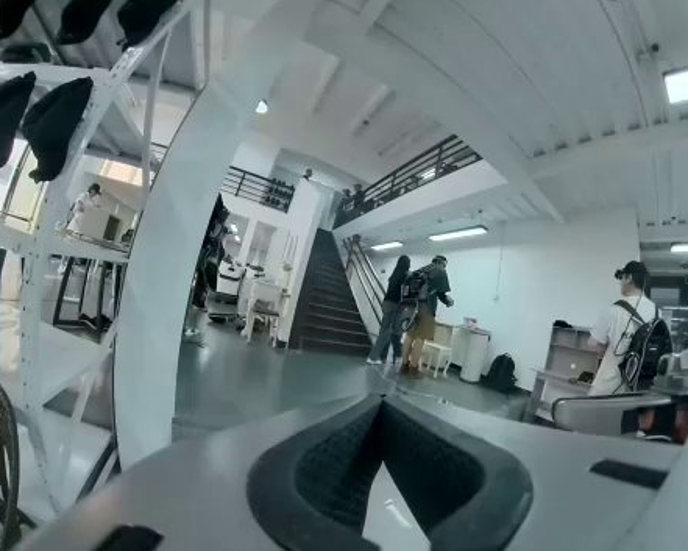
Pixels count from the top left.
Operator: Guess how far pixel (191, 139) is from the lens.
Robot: The depth is 2.6 feet.
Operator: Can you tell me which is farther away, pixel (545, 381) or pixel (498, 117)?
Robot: I'd go with pixel (545, 381).
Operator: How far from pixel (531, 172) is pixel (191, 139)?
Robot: Somewhere around 8.8 feet.
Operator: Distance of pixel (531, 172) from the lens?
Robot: That's 5.9 feet.
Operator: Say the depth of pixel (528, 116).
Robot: 4.6 feet, roughly.
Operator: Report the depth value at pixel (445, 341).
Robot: Around 11.5 feet.
